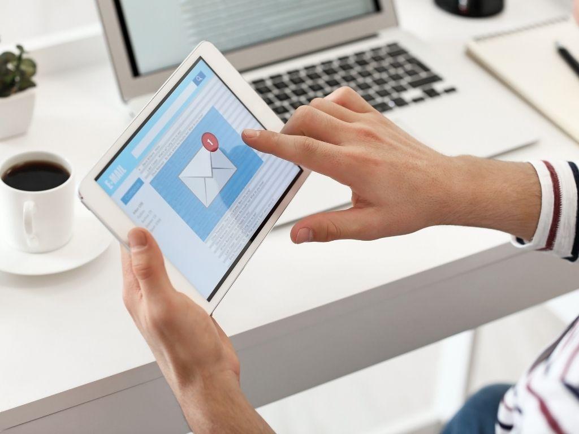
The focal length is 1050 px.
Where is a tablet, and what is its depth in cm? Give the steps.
Pixel: (194, 176)
Endpoints: (190, 296), (203, 42)
Size in the image = sqrt((203 - 190)**2 + (296 - 42)**2) = 254 px
True size ~ 20.4 cm
Distance = focal length * true size / size in the image = 1050 * 20.4 / 254 = 84.3 cm
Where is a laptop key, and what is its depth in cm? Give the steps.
Pixel: (424, 81)
Endpoints: (409, 83), (441, 78)
Size in the image = sqrt((441 - 409)**2 + (83 - 78)**2) = 32 px
True size ~ 3.5 cm
Distance = focal length * true size / size in the image = 1050 * 3.5 / 32 = 114.8 cm
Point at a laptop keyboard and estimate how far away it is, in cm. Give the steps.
Pixel: (360, 74)
Endpoints: (254, 88), (456, 88)
Size in the image = 456 - 254 = 202 px
True size ~ 21.3 cm
Distance = focal length * true size / size in the image = 1050 * 21.3 / 202 = 110.7 cm
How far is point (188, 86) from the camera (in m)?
0.844
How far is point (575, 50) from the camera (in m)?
1.168
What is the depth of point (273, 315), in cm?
89.2
